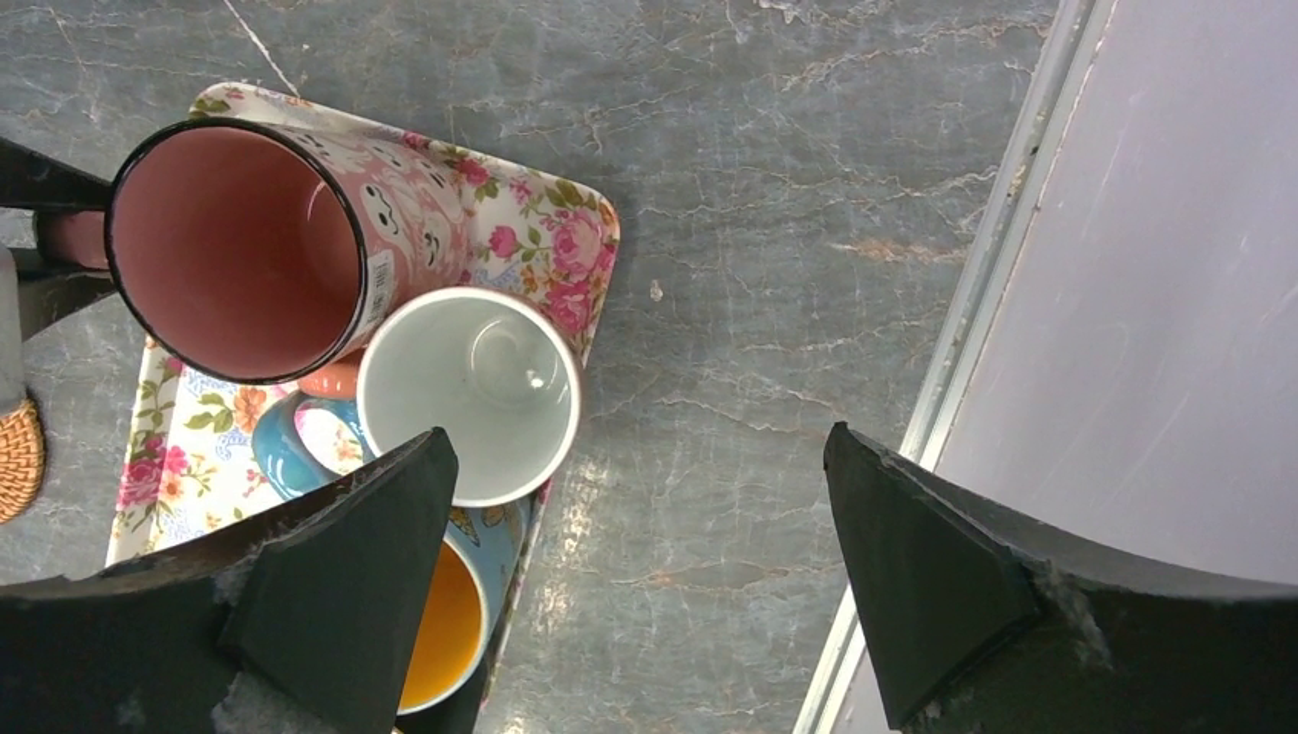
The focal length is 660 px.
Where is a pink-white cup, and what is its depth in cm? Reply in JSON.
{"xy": [285, 228], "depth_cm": 28.5}
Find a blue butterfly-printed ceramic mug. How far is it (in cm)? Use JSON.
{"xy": [484, 528], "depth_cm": 25.7}
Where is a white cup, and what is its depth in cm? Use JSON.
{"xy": [470, 370], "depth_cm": 32.4}
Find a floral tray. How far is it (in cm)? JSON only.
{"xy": [542, 220], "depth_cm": 33.2}
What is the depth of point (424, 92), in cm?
32.5
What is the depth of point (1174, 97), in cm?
30.4
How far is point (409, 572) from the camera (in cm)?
12.0
